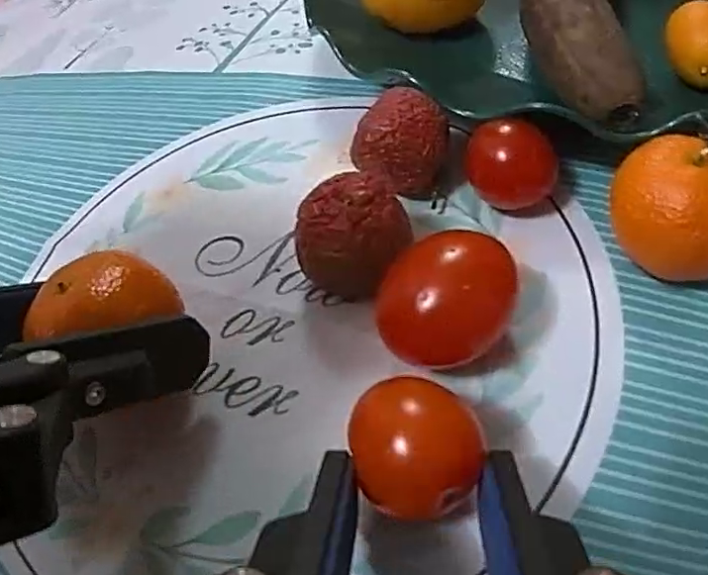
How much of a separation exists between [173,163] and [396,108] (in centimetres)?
10.1

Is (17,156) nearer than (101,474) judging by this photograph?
No

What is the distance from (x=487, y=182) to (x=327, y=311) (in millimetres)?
58

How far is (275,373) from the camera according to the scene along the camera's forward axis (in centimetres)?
15.9

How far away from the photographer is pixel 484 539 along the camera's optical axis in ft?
0.361

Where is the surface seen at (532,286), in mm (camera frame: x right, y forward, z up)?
(48, 159, 0)

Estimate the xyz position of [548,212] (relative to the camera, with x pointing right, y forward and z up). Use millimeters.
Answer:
(58, 174, 23)

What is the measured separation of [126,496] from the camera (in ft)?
0.476

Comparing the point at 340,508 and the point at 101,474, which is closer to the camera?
the point at 340,508

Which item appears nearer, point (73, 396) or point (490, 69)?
point (73, 396)

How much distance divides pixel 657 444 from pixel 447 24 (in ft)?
0.598

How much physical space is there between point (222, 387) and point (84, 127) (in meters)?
0.179

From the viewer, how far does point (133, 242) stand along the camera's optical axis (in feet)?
0.672

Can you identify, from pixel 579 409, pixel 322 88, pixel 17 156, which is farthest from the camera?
pixel 17 156

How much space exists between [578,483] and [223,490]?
0.085 meters

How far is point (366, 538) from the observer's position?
127mm

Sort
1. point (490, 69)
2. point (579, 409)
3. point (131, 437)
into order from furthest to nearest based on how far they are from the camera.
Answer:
point (490, 69)
point (131, 437)
point (579, 409)

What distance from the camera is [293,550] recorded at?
8.9cm

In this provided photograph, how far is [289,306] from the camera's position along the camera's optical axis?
0.565 ft

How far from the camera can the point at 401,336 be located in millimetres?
136

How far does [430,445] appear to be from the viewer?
0.108m

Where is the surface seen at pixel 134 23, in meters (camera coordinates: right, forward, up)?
(-0.142, 0.339, 0.166)

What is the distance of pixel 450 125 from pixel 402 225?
0.046 metres
